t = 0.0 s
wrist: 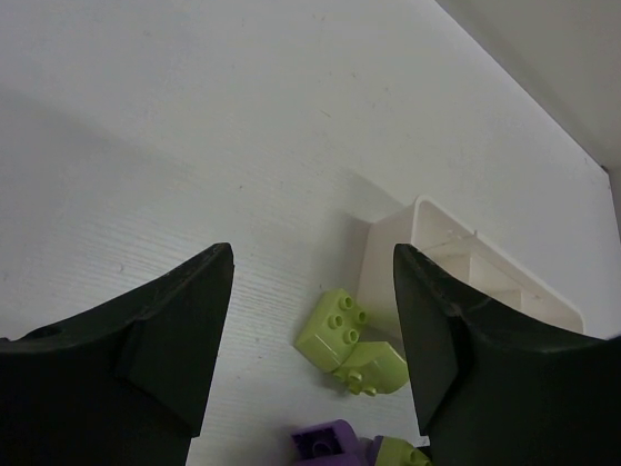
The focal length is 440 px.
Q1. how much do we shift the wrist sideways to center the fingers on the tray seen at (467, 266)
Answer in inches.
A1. Looks like 5 inches to the right.

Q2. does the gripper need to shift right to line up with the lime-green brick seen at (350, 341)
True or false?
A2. true

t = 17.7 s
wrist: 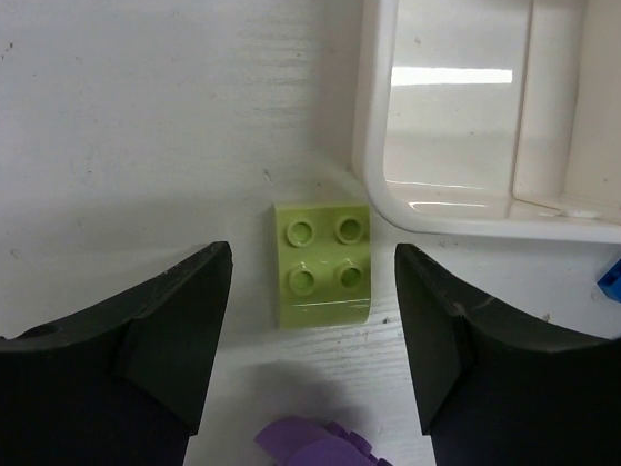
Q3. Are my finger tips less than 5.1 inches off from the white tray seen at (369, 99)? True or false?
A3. true

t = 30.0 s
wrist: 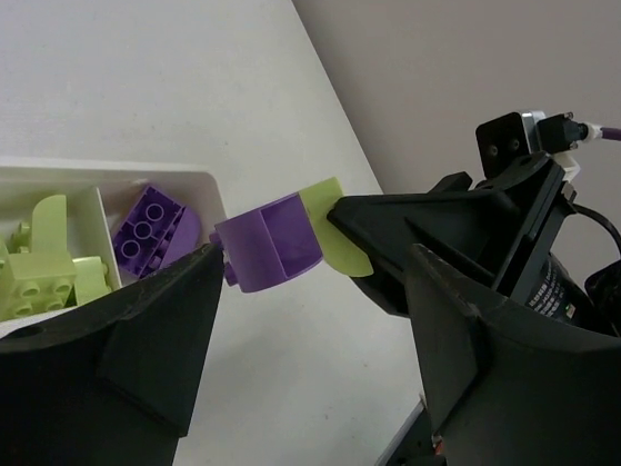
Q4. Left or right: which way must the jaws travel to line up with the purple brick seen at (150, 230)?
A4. Left for the purple brick seen at (150, 230).

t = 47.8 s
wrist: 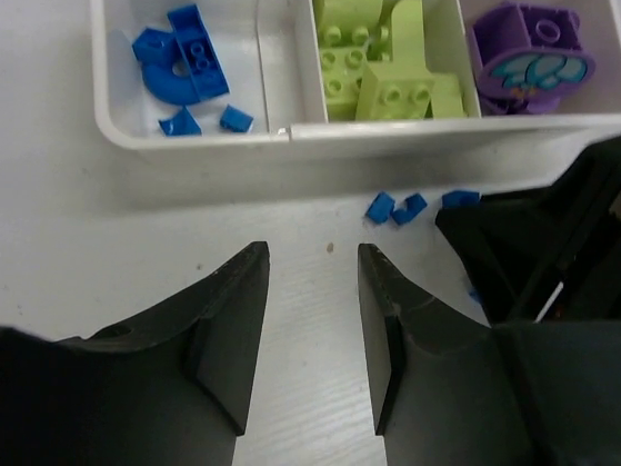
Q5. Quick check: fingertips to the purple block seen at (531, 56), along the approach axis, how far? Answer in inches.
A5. Something like 4 inches.

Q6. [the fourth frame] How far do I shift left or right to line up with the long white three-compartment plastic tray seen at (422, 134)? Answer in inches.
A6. 2 inches to the right, more or less.

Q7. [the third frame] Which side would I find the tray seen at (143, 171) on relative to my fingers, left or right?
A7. Left, judging by the image.

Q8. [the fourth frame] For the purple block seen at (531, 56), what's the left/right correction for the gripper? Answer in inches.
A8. Probably 4 inches to the right.

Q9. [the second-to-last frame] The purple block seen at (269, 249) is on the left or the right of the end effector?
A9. That's left.

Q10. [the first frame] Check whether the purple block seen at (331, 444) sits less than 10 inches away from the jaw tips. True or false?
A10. true

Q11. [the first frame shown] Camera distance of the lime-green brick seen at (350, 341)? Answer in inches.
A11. That's 12 inches.

